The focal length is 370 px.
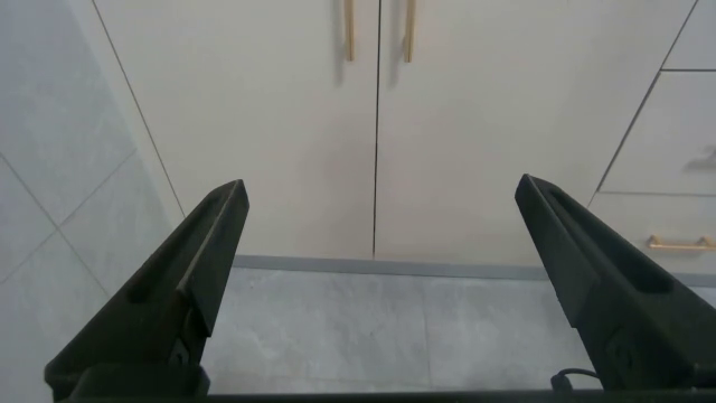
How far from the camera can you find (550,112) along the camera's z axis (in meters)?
0.568

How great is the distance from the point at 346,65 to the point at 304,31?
7.6 cm

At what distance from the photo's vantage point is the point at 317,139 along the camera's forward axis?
632mm

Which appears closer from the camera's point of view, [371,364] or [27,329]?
[27,329]

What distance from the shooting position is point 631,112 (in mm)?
557

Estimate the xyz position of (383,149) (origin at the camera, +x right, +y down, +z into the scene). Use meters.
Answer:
(0.049, -0.106, 0.637)

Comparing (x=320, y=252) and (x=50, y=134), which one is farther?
(x=320, y=252)

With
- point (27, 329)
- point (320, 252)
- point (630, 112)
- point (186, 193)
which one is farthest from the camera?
point (320, 252)

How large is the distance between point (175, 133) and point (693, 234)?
1.043 m

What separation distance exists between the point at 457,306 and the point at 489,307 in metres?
0.077

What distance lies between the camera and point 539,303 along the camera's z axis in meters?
0.864

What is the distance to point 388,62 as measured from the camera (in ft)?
1.758

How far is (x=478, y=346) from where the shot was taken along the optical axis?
2.585 feet

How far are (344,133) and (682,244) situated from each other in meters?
0.753

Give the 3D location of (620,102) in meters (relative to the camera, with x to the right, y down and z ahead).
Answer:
(0.413, -0.168, 0.548)

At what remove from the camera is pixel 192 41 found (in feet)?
1.755

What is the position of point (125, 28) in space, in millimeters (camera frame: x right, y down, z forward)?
(-342, -272, 528)

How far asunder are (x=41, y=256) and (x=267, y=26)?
0.449 m

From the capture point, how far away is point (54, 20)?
0.488 meters

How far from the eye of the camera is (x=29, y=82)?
46.1cm

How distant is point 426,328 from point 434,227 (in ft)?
0.798

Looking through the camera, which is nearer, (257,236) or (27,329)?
(27,329)

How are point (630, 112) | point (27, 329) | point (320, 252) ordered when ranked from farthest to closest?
point (320, 252)
point (630, 112)
point (27, 329)
